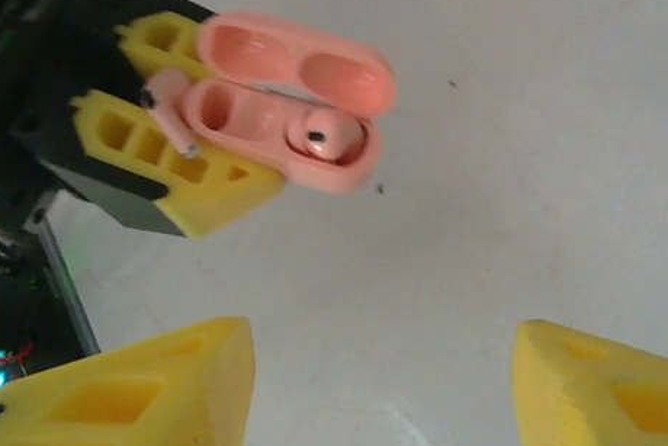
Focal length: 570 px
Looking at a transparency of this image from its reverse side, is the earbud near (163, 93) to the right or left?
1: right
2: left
1

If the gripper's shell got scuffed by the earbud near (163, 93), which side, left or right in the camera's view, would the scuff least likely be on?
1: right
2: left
1

